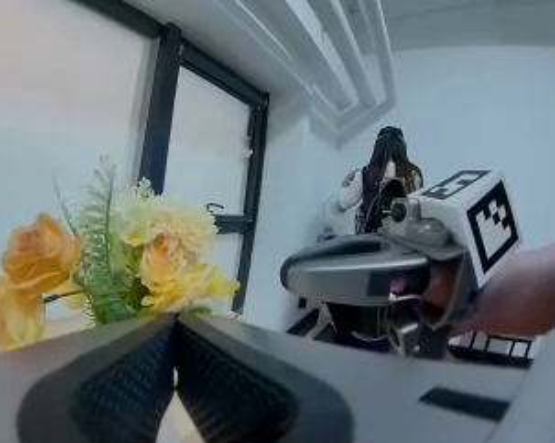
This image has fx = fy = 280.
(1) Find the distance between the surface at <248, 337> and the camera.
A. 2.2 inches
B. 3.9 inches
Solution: B.
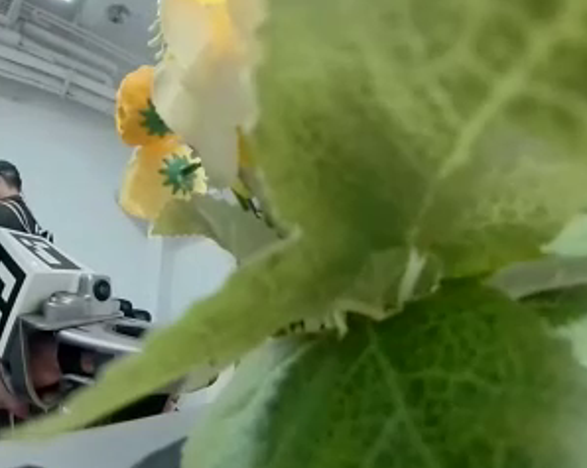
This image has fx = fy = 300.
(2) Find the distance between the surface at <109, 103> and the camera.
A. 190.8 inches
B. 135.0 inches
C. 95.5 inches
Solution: C.
